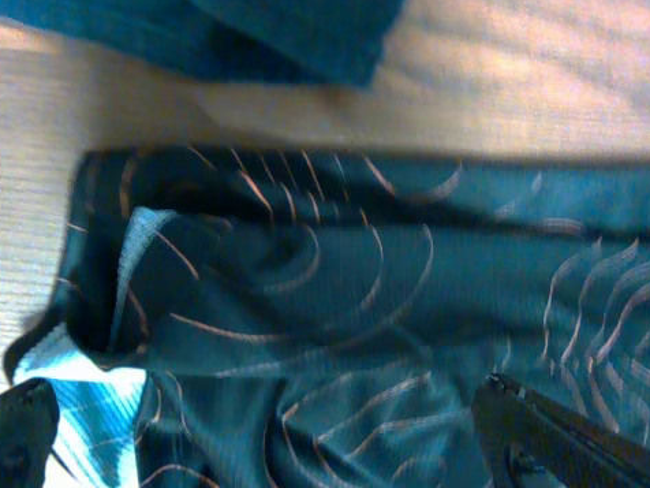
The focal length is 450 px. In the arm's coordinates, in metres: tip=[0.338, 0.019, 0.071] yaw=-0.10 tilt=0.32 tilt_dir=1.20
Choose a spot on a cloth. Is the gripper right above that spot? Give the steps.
Cloth: pixel (301, 290)
Going straight down, the gripper lands at: (248, 310)
Error right in the picture ≈ 0.020 m
Error up in the picture ≈ 0.006 m
Picture right, in the arm's axes = (cos(yaw), sin(yaw)) = (cos(-0.10), sin(-0.10)) = (0.995, -0.100)
Picture up, in the arm's axes = (-sin(yaw), cos(yaw)) = (0.100, 0.995)
Move = error right × picture right + error up × picture up = 0.020 × (0.995, -0.100) + 0.006 × (0.100, 0.995) = (0.021, 0.004) m
Goal = tip + move = (0.338, 0.019) + (0.021, 0.004) = (0.359, 0.023) m
Length of the move = √(0.021² + 0.004²) = 0.021 m
Lined up (within 0.02 m)? 0.021 ≥ 0.02, so no
